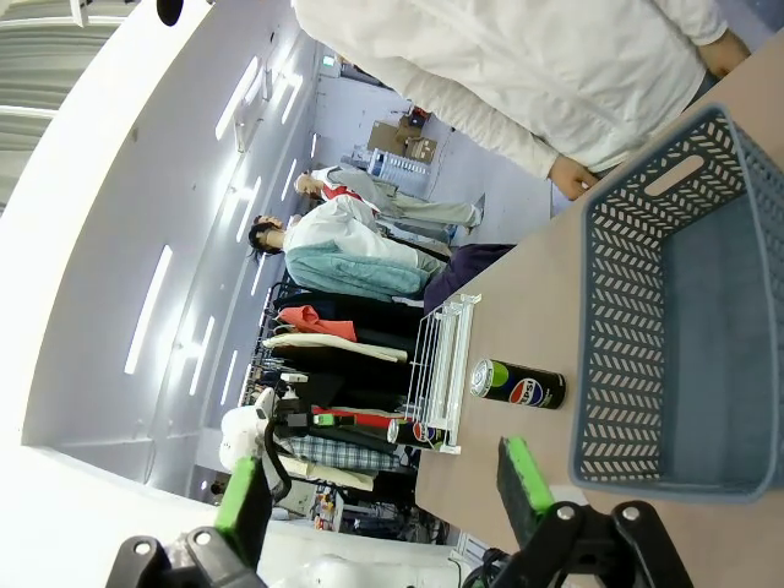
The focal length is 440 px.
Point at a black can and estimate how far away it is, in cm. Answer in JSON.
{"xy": [517, 382], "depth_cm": 59.8}
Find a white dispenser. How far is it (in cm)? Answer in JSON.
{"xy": [442, 355], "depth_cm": 116.5}
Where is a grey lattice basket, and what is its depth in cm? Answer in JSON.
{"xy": [614, 368], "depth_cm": 42.0}
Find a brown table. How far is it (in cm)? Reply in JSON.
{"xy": [539, 306], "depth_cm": 75.4}
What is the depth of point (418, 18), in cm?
54.8
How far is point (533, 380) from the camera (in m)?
0.61
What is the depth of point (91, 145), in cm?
215.8
